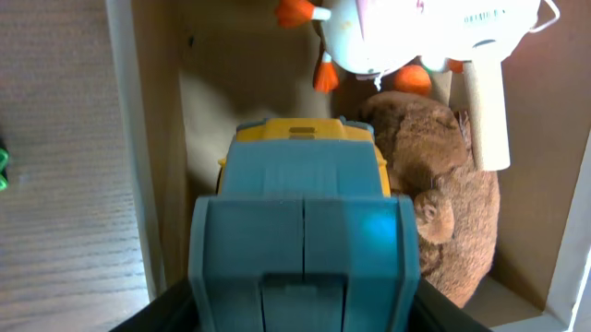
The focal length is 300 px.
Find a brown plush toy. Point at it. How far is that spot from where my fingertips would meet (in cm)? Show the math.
Where the fingertips would meet: pixel (294, 272), depth ≈ 9.5 cm
Brown plush toy: pixel (423, 141), depth ≈ 13.6 cm
Ahead = object depth - fingertip depth = 13.6 - 9.5 = 4.1 cm
Right of the fingertips ≈ 5.8 cm
Down from the fingertips ≈ -4.5 cm
Straight-line distance = √(ahead² + right² + down²) = √(4.1² + 5.8² + (-4.5)²) = 8.4 cm
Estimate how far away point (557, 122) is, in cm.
14.0
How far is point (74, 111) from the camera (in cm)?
15.7
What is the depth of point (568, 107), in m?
0.135
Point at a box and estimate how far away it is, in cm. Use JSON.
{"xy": [214, 69], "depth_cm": 16.8}
